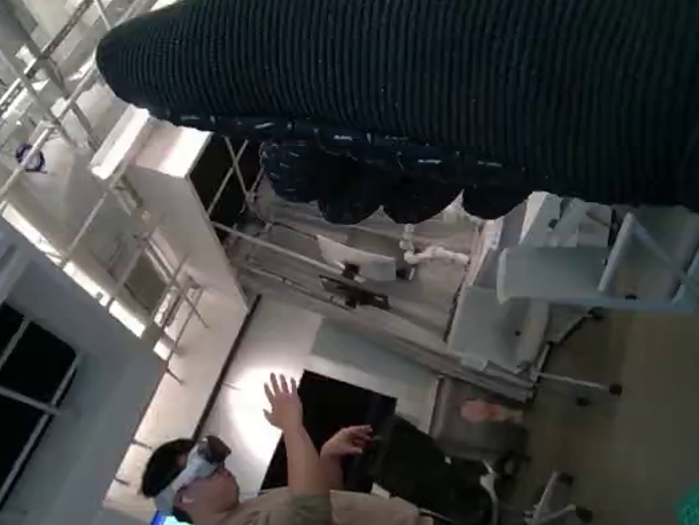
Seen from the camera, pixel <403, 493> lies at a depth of 2.608 metres.
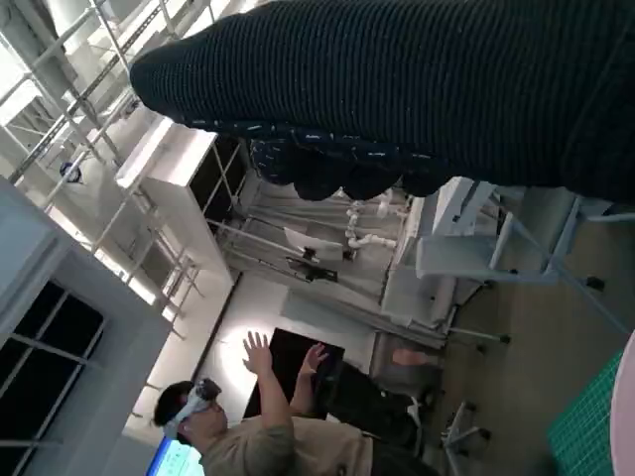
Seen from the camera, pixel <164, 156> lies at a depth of 3.374 metres.
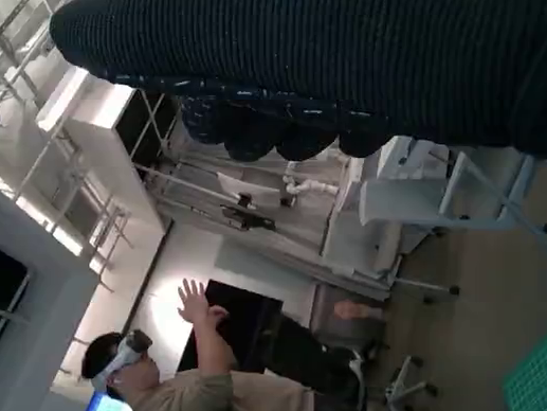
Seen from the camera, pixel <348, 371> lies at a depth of 2.675 metres.
